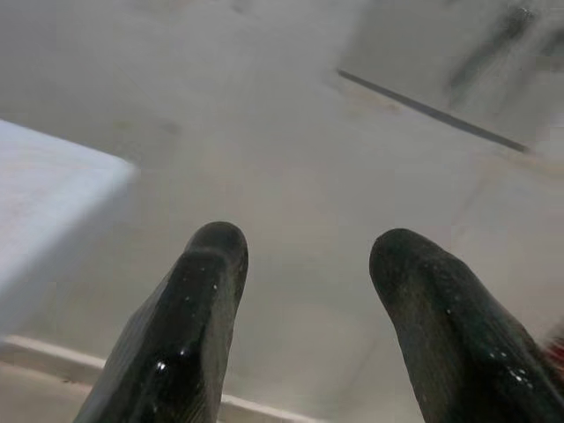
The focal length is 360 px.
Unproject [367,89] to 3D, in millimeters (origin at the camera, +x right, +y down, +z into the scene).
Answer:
(116, -174, 505)

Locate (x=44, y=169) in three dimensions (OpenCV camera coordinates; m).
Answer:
(-0.229, -0.041, 0.339)

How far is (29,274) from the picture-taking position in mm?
248

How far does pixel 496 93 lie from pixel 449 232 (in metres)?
0.229

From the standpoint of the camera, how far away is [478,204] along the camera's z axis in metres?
0.578

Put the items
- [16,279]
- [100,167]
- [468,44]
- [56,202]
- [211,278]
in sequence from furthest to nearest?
[468,44] > [100,167] > [56,202] > [16,279] > [211,278]

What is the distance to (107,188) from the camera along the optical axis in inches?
13.69

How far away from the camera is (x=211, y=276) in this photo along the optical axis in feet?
0.225

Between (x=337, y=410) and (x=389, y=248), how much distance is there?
91.1 cm

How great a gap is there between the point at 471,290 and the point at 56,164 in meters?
0.390

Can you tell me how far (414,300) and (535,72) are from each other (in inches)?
21.23

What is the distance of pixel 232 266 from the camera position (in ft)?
0.259

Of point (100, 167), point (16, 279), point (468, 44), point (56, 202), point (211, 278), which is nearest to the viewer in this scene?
point (211, 278)

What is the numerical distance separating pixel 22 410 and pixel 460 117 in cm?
105.8

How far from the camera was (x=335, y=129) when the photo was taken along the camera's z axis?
21.16 inches

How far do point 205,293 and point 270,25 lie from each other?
0.493m

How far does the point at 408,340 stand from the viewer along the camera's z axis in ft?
0.270

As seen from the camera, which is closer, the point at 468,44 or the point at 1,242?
the point at 1,242

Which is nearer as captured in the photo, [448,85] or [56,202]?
[56,202]

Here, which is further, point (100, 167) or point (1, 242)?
point (100, 167)

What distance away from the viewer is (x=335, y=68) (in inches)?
19.58

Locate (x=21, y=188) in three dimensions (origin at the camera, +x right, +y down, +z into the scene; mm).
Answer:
(-229, -22, 310)

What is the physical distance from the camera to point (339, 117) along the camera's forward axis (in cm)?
52.8
